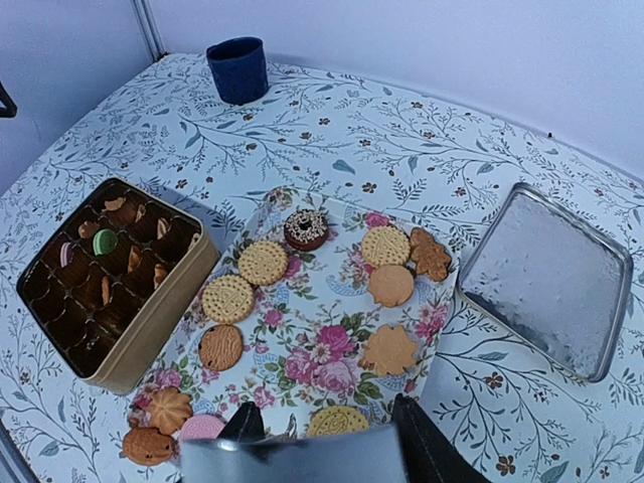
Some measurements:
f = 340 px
If the orange cookie at <392, 281> got shoved toward the brown cookie at <222, 342>, would it move to the right from the camera's view?
no
Which of the brown cookie at <222, 342> or the orange cookie at <392, 281> does not have the other one to its left, from the camera's view?
the brown cookie
If this image were split down the middle into two tiles, which tile would hold the metal tray at <544, 274>, left or right?
right
If a pan meant to centre the metal tray at <544, 274> went the wrong way, which edge of the view would the metal tray at <544, 274> drift toward, left or right?
right
